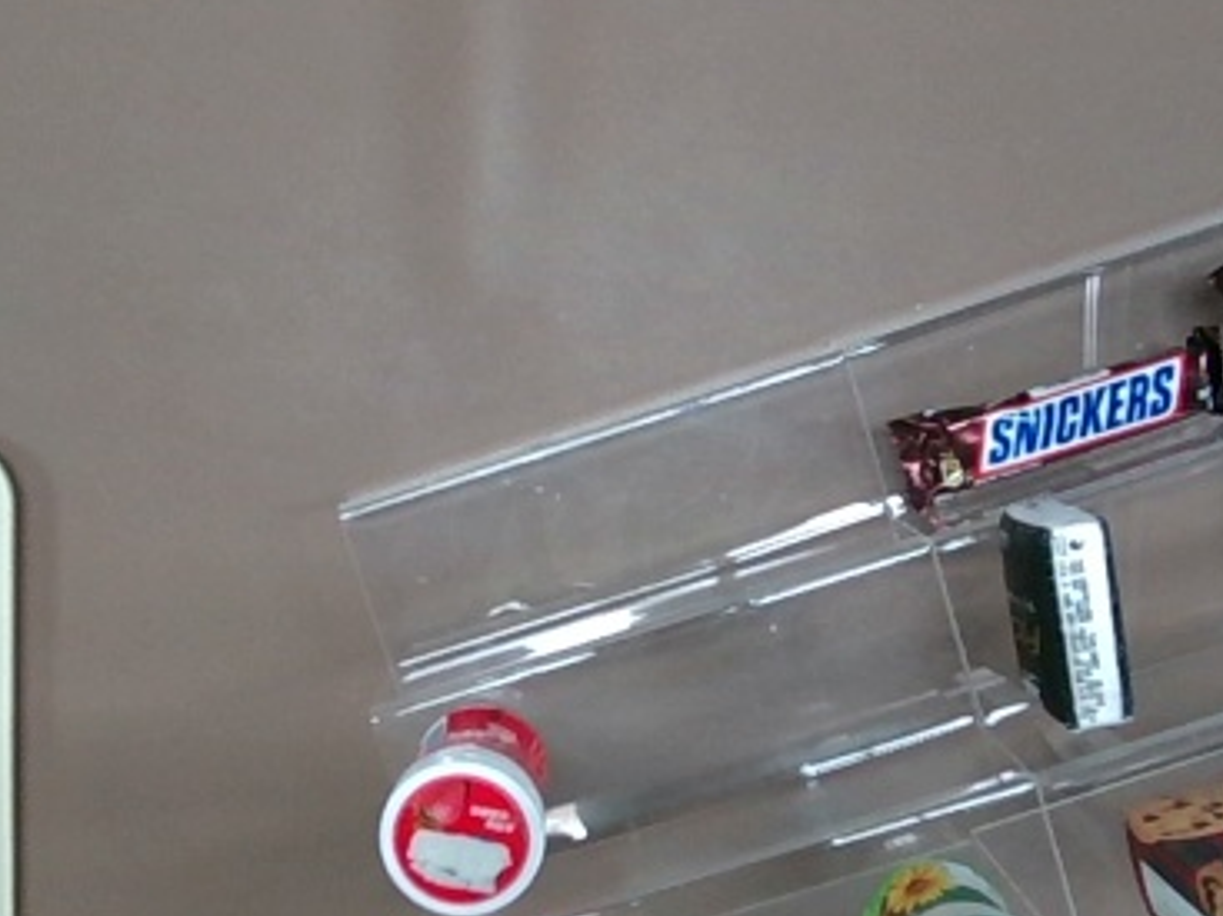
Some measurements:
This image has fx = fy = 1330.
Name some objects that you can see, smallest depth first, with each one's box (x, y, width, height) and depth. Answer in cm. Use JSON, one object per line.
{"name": "white red-capped bottle", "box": [380, 706, 167, 210], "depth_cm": 43.5}
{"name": "small black box", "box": [1003, 500, 130, 229], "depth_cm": 43.8}

